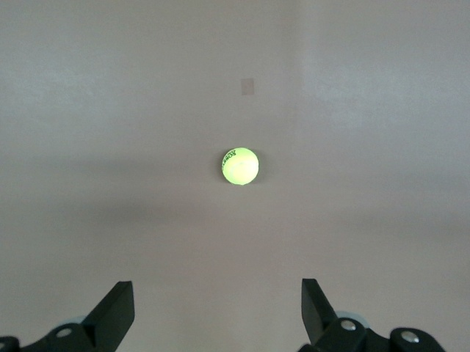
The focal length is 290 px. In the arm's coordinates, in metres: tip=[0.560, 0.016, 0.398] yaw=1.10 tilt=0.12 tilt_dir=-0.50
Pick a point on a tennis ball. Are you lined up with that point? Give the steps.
Tennis ball: at (240, 160)
Spot straight below the gripper: (231, 174)
Gap right in the picture ≈ 0.016 m
Gap up in the picture ≈ 0.023 m
Picture right, in the arm's axes = (cos(yaw), sin(yaw)) = (cos(1.10), sin(1.10)) = (0.454, 0.891)
Picture up, in the arm's axes = (-sin(yaw), cos(yaw)) = (-0.891, 0.454)
Move = gap right * picture right + gap up * picture up = 0.016 * (0.454, 0.891) + 0.023 * (-0.891, 0.454) = (-0.013, 0.025) m
Goal = tip + move = (0.560, 0.016) + (-0.013, 0.025) = (0.547, 0.041) m
Length of the move = sqrt((-0.013)^2 + 0.025^2) = 0.028 m
Lined up (within 0.02 m)? 0.028 >= 0.02, so no
